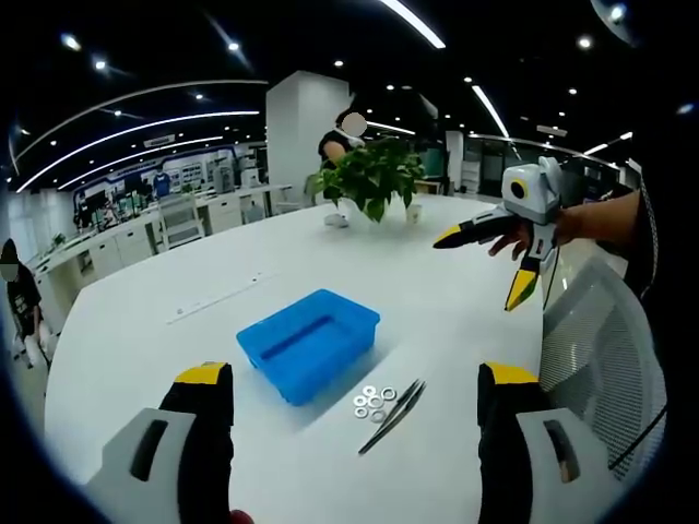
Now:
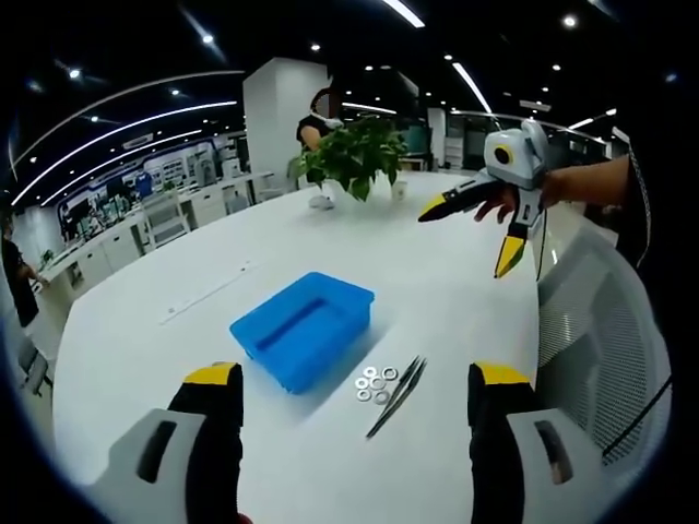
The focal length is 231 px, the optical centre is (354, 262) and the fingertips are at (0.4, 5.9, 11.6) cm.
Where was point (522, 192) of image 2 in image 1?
[536, 227]
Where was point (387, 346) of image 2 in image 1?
[388, 367]
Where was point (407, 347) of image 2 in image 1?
[409, 370]
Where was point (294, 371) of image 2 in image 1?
[296, 384]
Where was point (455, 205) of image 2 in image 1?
[471, 236]
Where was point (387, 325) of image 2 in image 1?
[390, 347]
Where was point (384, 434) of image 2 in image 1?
[377, 450]
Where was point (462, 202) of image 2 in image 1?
[478, 233]
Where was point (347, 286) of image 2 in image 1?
[355, 306]
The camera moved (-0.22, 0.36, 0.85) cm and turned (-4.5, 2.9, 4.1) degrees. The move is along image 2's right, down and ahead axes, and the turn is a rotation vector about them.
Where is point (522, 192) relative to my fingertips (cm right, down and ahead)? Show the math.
In image 1: (536, 227)
Lens distortion: too large to triangulate
Estimated depth ≈ 21.6 cm
Right of the camera ≈ 20.4 cm
Down from the camera ≈ -8.5 cm
Offset = (right, down, depth) - fingertips = (20.4, -8.5, 21.6) - (0.4, 5.9, 11.6) = (20.0, -14.4, 10.0) cm
Would closing now pinch that exact spot? no
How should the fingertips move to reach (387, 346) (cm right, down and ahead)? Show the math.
In image 1: (388, 367)
Lens distortion: small
With the camera's turn undone = (388, 367) rotated by (4.5, -2.9, -4.1) degrees = (382, 343)
Disparity in x = 382 - 387 = -5 px, too small to triangulate
Estimated depth ≈ 29.0 cm
Right of the camera ≈ 4.4 cm
Down from the camera ≈ 11.2 cm
Offset = (right, down, depth) - fingertips = (4.4, 11.2, 29.0) - (0.4, 5.9, 11.6) = (4.0, 5.3, 17.4) cm
Would closing now pinch that exact spot? no
